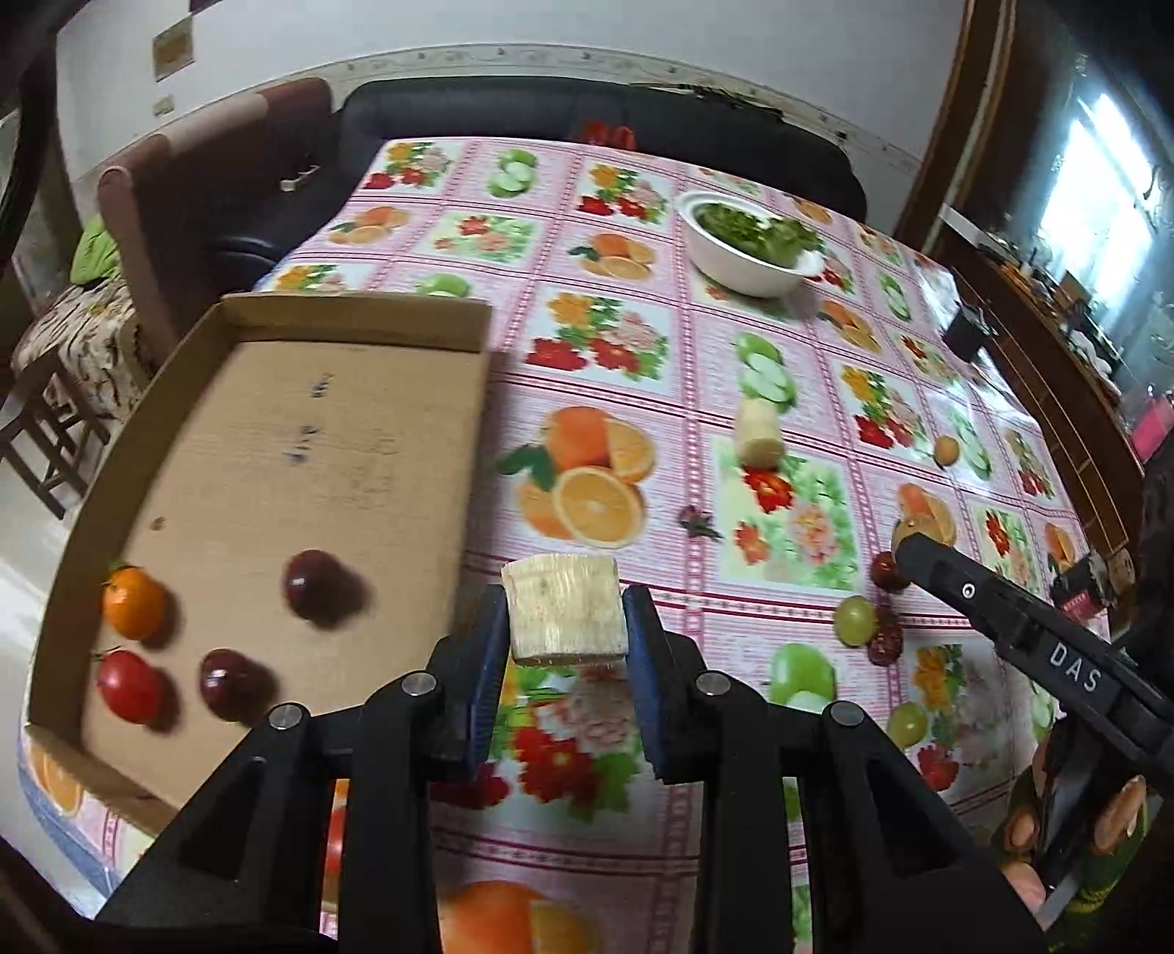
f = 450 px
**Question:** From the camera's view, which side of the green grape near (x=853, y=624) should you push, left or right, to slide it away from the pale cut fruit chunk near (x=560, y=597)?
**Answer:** left

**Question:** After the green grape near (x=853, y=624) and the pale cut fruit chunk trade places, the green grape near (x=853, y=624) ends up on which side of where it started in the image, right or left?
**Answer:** left

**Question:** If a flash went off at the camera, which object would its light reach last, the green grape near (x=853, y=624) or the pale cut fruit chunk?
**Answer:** the green grape

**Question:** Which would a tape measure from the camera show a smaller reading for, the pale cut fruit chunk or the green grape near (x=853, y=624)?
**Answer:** the pale cut fruit chunk

